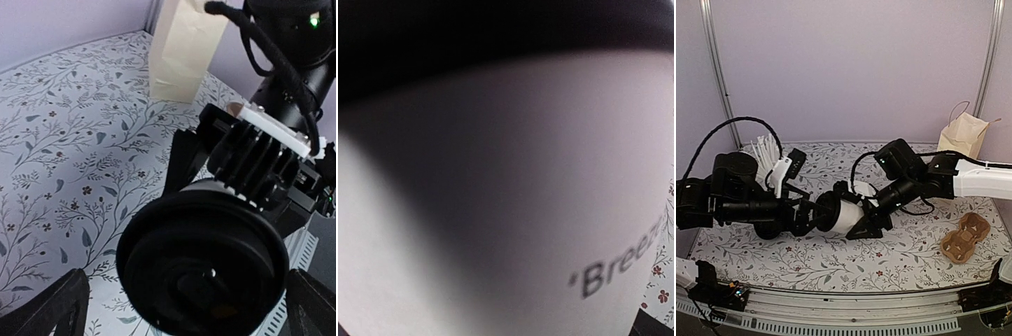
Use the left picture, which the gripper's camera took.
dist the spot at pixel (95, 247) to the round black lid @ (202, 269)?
roughly 0.286 meters
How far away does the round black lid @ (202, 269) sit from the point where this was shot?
roughly 0.095 meters
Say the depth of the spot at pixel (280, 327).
roughly 0.320 meters
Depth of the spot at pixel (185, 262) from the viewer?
roughly 0.096 meters
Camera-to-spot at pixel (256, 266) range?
roughly 0.088 meters
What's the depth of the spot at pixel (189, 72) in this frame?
roughly 0.512 meters
